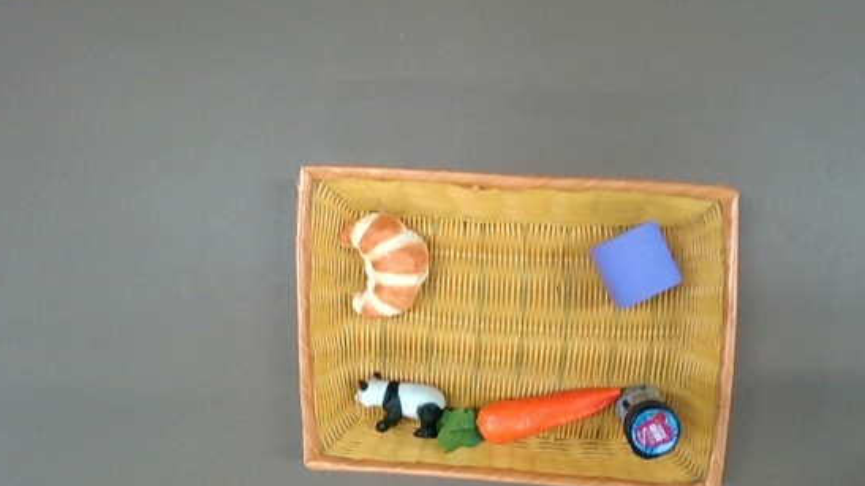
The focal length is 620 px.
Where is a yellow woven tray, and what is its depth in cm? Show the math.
Position in the image: (514, 317)
Edge pixels: (299, 321), (733, 342)
Apparent size = sqrt((733 - 299)^2 + (342 - 321)^2) = 435 px
Real size: about 39.7 cm
Depth = focal length * real size / apparent size = 620 * 39.7 / 435 = 56.6 cm
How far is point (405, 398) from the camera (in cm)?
60.3
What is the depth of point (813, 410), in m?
0.611
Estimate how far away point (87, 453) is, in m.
0.663
